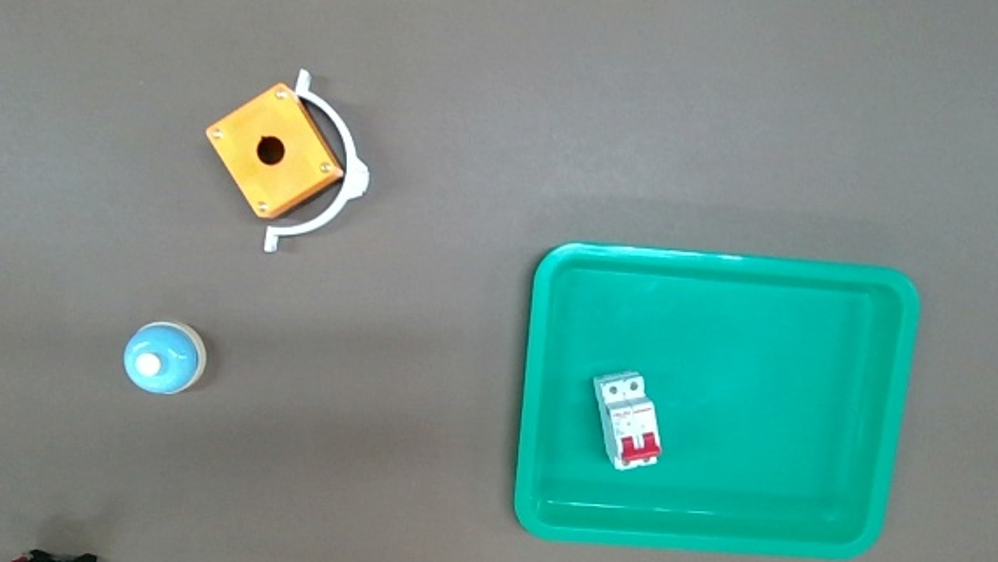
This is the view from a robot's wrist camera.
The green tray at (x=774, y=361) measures 12.9 inches across.
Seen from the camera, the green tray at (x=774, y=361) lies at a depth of 23.7 inches.
